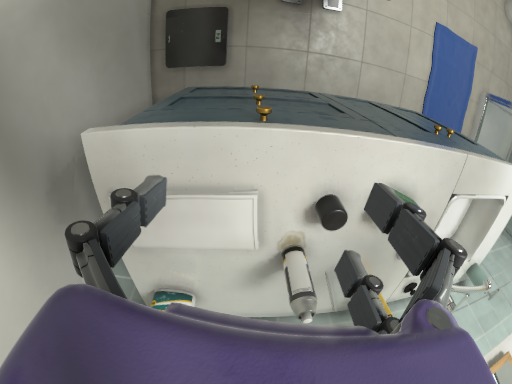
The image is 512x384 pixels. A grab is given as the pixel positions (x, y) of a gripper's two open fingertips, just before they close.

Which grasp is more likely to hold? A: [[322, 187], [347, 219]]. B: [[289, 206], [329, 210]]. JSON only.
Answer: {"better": "A", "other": "finger_hits_object"}

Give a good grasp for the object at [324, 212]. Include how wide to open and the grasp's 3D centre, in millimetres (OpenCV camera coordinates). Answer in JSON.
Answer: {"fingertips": [[312, 218], [346, 199]], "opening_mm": 67, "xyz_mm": [124, 29, 376]}

